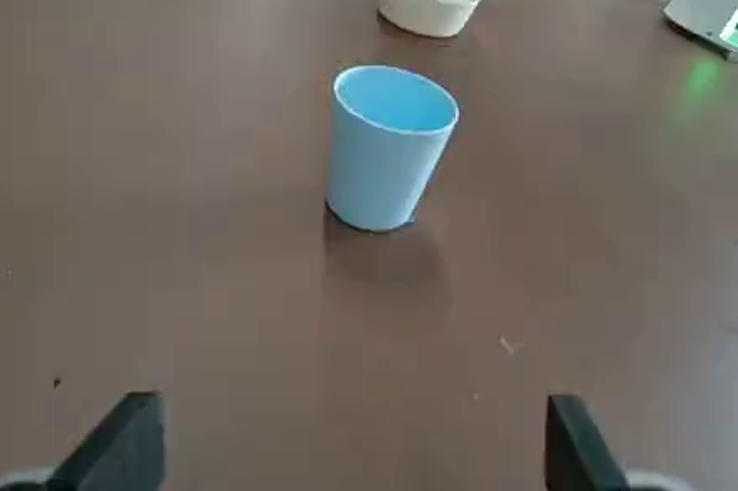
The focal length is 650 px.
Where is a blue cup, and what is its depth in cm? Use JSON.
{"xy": [377, 182], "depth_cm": 38.6}
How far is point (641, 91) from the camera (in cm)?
74.5
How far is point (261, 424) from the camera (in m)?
0.29
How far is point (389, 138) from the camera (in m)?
0.36
